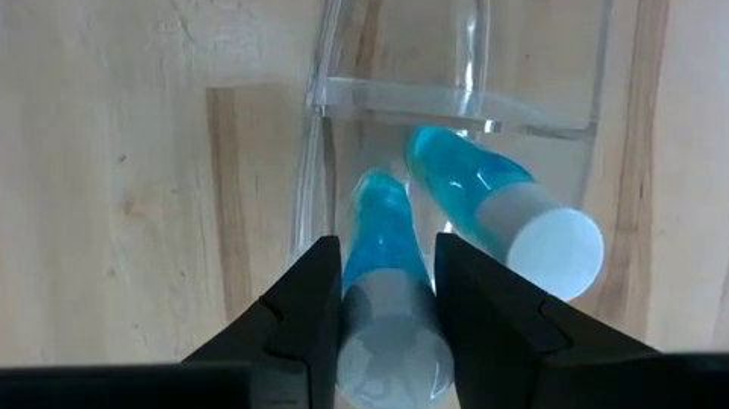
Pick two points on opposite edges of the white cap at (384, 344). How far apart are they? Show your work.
Real span ≈ 1.8 cm
Edge pixels: (341, 344), (446, 344)
Span in the image = 446 − 341 = 105 px
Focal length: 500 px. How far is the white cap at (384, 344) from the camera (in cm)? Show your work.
Depth = focal length × real span ÷ span in the image = 500 × 1.8 ÷ 105 = 8.6 cm
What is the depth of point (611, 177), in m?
0.202
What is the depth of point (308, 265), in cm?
8.9
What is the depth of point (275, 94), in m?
0.187
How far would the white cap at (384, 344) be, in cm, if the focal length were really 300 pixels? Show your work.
Depth = focal length × real span ÷ span in the image = 300 × 1.8 ÷ 105 = 5.1 cm
